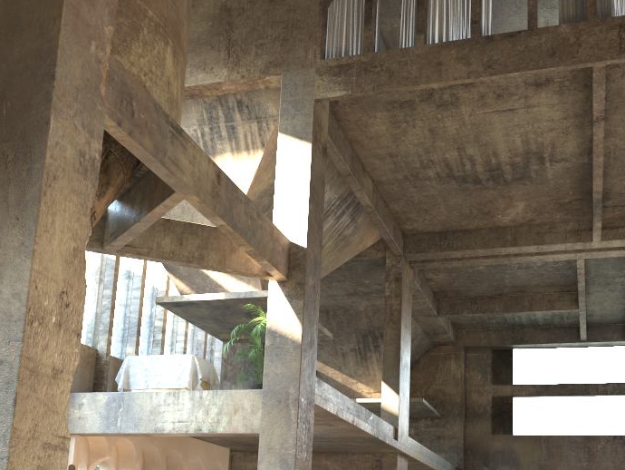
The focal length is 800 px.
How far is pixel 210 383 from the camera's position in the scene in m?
14.4

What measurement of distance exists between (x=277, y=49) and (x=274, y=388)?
5862mm

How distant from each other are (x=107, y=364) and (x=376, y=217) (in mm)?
6745

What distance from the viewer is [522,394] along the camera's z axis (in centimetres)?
2705

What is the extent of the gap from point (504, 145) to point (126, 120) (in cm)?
925

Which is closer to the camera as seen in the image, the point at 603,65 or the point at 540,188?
the point at 603,65

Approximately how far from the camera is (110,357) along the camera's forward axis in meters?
15.5

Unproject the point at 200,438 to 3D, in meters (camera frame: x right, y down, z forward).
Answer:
(-2.53, 4.52, 17.47)

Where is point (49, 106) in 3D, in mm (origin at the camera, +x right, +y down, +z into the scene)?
(-1873, -887, 6029)

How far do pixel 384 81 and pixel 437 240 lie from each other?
7.33 meters

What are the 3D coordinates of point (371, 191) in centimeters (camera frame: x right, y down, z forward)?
(128, -90, 1759)

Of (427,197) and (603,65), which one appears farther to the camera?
(427,197)

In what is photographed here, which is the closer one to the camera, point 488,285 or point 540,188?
point 540,188

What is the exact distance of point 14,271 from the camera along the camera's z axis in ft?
18.4

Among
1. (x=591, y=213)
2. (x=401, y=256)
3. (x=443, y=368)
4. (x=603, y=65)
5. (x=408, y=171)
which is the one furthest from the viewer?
(x=443, y=368)

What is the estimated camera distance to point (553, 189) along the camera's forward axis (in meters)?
17.5

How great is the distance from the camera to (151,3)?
9.62 m

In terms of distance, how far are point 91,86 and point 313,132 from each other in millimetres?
7238

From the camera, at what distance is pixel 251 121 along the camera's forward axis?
48.7ft

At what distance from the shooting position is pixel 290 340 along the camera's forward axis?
1227 cm

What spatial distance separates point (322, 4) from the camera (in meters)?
14.4

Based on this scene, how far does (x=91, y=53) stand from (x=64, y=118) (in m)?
0.71

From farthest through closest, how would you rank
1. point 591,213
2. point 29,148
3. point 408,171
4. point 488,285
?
point 488,285, point 591,213, point 408,171, point 29,148
